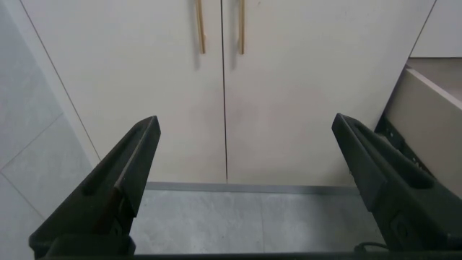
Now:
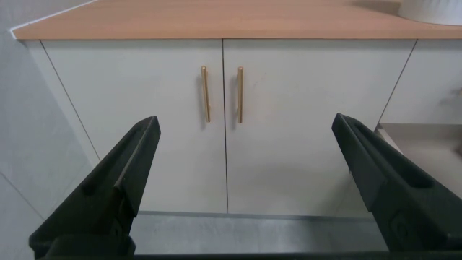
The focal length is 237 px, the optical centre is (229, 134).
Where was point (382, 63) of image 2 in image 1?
out of view
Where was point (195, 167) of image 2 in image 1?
[188, 122]
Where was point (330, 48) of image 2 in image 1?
out of view
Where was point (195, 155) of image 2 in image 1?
[189, 105]
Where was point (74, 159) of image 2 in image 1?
[46, 108]
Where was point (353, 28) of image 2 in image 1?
out of view
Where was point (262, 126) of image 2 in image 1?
[267, 62]
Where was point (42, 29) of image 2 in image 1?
out of view
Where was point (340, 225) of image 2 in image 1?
[353, 199]
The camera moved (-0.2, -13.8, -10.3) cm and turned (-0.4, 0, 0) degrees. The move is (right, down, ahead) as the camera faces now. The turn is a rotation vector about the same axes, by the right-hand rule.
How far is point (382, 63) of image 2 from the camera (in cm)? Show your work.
Match in image 1: out of view, so can't triangulate
Depth ~ 49.7 cm
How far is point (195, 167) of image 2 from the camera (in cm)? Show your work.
Match in image 1: (188, 122)
Lens distortion: small
With the camera's turn undone = (188, 122) rotated by (0.4, 0, 0) degrees = (188, 120)
Shift in y = 120 - 167 = -47 px
Pixels from centre = 120 - 134 = -14 px
Depth = (focal length * move down - pixels from centre * move ahead) / shift = (237 * (-13.8) - (-14) * (-10.3)) / (-47) = (-3270.6 - 144.2) / (-47) = -3414.8 / (-47) = 72.7 cm
